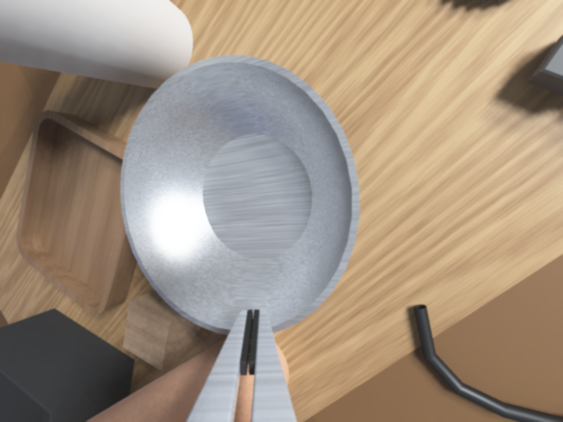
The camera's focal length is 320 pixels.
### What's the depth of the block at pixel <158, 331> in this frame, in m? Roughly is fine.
Roughly 0.19 metres from the viewpoint.

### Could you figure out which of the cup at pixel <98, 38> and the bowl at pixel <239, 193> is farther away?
The bowl.

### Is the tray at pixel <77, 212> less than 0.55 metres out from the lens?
Yes.

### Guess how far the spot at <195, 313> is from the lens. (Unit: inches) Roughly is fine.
Somewhere near 7 inches.

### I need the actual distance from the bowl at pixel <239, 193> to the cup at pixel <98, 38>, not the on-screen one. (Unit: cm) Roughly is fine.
Straight line: 10 centimetres.

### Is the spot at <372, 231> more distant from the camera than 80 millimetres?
Yes.

